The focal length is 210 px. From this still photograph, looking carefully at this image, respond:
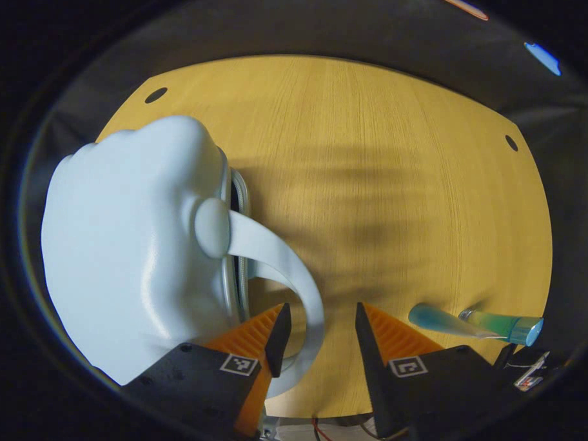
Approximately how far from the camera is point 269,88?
0.27m

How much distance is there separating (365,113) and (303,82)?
127 millimetres

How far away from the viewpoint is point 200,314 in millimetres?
98

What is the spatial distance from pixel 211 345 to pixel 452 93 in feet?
2.03

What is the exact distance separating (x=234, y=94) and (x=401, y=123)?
0.28 m

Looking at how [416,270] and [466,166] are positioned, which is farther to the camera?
[466,166]

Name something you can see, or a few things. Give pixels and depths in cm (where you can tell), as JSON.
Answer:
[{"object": "pale blue suitcase", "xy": [126, 246]}, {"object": "wooden table", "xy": [391, 182], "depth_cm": 23.6}]

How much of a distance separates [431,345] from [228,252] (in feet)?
0.43

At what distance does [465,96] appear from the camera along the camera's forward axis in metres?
0.29

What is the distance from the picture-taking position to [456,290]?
20.1 centimetres

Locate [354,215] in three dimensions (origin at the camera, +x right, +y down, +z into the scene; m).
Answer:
(0.069, -0.006, 0.227)

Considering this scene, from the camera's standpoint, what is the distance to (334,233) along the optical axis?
22.3 cm

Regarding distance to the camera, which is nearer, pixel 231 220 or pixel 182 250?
pixel 182 250

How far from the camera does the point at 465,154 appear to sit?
0.25 m

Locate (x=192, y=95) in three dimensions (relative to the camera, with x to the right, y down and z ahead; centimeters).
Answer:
(-19.6, -25.3, 27.7)

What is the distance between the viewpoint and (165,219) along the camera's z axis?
8.8 cm

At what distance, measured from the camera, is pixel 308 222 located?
22.6 cm

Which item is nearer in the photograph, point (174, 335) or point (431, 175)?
point (174, 335)
